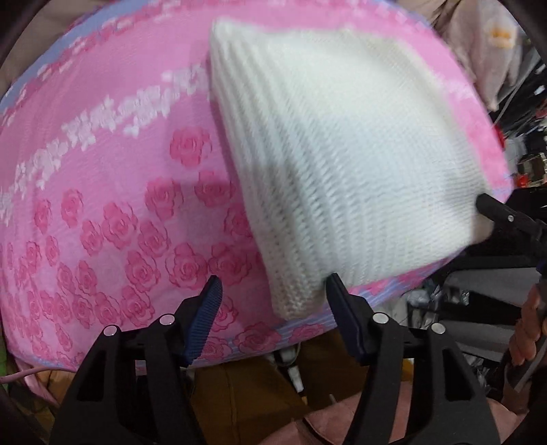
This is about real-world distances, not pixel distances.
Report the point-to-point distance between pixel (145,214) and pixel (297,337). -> 157 millimeters
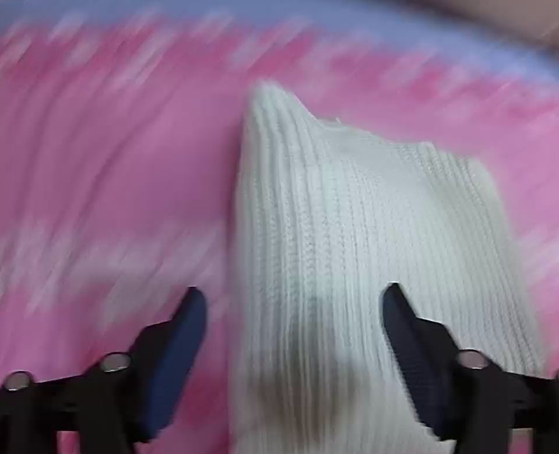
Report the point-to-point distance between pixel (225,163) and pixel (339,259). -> 146 millimeters
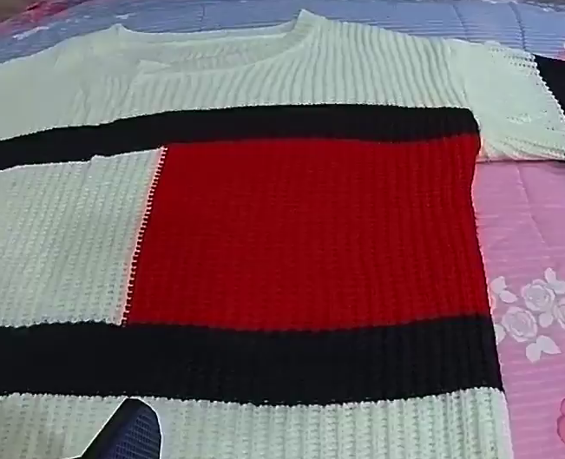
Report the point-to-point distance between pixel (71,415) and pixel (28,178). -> 231 millimeters
